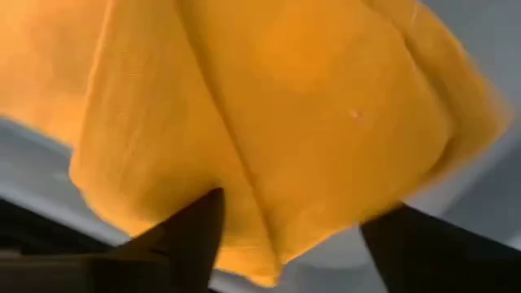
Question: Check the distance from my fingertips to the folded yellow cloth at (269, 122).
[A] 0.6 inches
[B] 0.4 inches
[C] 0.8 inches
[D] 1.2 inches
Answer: [D] 1.2 inches

